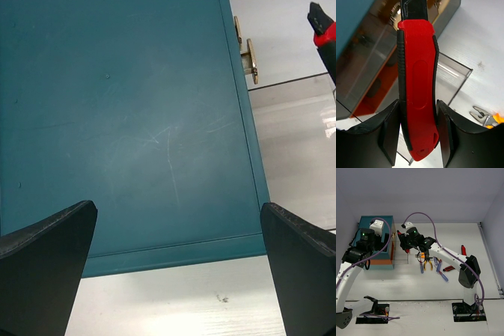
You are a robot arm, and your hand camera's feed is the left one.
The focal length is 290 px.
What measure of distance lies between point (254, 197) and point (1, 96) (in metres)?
0.248

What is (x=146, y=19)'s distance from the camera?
0.850ft

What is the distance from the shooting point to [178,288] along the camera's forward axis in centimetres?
43.3

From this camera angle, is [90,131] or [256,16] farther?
[256,16]

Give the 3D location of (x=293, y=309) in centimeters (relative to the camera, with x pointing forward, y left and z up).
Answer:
(10.1, -4.5, -5.1)

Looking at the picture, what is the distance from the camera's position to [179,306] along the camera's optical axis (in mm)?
428

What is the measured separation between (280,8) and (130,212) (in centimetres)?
43.2

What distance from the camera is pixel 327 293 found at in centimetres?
7.6

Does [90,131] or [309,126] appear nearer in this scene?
[90,131]

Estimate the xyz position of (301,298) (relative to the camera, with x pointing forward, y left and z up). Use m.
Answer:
(0.094, -0.045, -0.044)

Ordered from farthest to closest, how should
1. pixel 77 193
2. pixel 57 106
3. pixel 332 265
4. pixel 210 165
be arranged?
pixel 57 106, pixel 77 193, pixel 210 165, pixel 332 265

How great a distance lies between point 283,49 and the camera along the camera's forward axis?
1.484 ft

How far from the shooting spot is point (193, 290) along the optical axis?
42.6 cm

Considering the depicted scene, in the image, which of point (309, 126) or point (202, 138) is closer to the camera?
point (202, 138)

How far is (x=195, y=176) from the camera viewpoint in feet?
0.726

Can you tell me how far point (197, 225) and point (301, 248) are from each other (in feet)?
0.404

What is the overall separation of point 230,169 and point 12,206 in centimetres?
19.0

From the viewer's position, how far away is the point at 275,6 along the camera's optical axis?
18.42 inches

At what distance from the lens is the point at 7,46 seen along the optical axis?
0.295 m

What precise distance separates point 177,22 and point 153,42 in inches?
1.08

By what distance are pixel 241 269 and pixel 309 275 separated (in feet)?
1.146

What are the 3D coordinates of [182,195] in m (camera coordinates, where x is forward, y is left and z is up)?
(0.221, -0.011, -0.021)

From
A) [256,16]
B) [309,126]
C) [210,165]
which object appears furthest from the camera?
[256,16]
